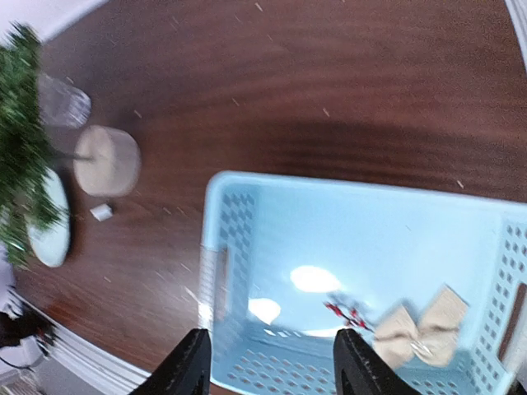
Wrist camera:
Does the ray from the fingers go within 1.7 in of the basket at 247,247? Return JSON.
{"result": false}

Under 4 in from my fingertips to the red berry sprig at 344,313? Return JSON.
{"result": false}

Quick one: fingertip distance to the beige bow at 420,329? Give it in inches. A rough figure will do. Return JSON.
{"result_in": 9}

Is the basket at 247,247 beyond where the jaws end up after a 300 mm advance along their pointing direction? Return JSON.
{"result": false}

